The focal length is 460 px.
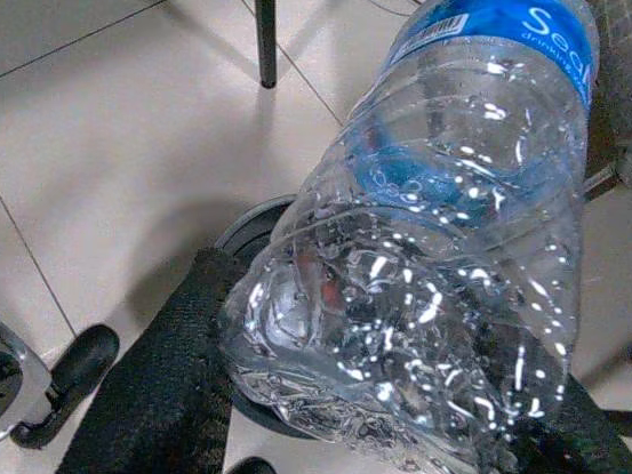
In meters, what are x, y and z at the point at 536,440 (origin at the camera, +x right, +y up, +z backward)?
(0.030, -0.028, -0.065)

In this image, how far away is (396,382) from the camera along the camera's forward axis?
65 millimetres

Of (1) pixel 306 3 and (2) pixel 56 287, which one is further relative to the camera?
(1) pixel 306 3

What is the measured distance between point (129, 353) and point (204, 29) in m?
0.88

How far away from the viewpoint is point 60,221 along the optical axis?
698mm

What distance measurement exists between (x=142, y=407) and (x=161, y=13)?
0.92 meters

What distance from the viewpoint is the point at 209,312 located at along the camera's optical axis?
2.95 inches

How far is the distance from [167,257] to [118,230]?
3.53 inches

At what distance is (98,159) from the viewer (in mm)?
734

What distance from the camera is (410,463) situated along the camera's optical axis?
7.8 centimetres

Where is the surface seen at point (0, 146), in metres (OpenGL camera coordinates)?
(-0.511, 0.146, -0.724)

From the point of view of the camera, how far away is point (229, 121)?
30.64 inches

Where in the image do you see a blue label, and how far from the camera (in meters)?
[496, 26], 0.120 meters

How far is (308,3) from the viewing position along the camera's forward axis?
0.86 metres

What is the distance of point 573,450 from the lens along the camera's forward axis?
62 millimetres

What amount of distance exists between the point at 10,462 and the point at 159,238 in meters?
0.35

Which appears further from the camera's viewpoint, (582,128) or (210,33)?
(210,33)
